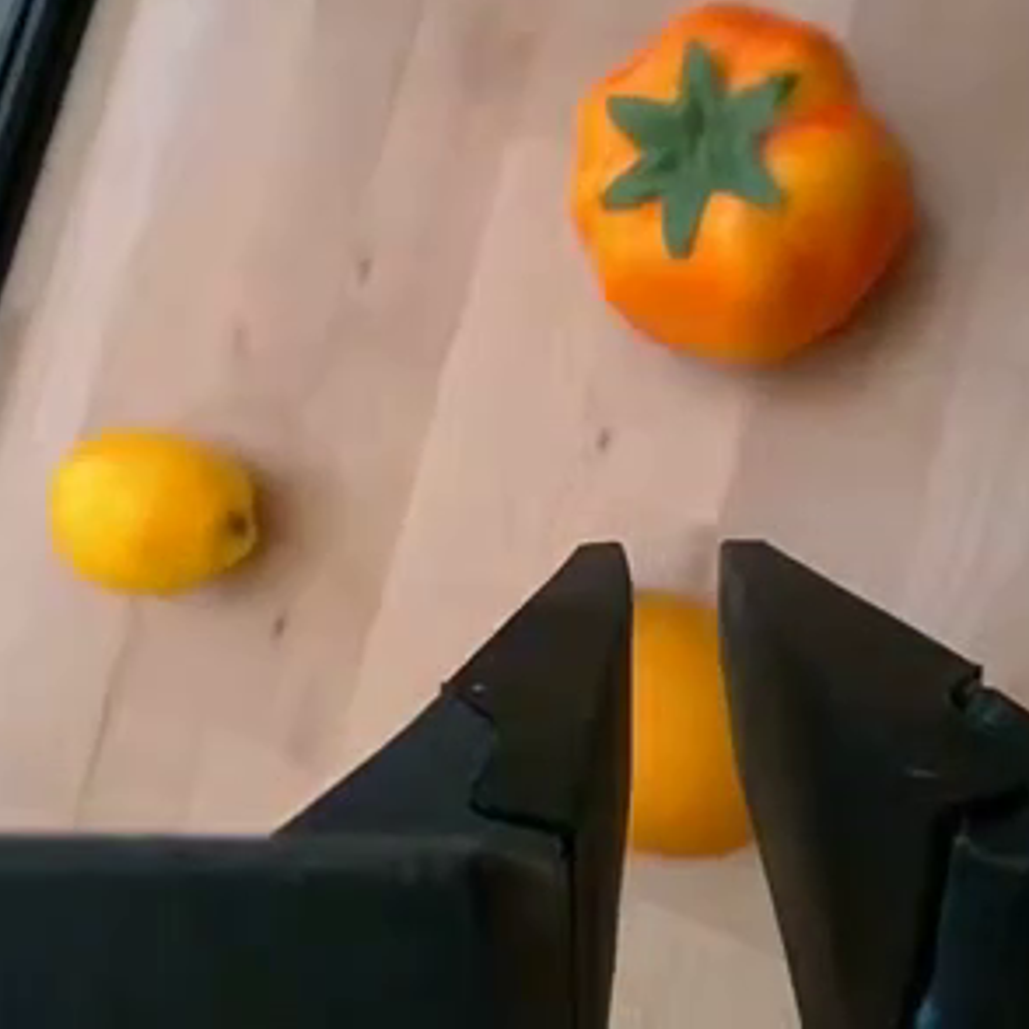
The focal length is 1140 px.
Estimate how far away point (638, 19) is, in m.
0.329
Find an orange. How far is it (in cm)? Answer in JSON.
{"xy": [677, 733], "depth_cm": 23.1}
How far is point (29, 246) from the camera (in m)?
0.433
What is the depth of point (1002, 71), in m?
0.279
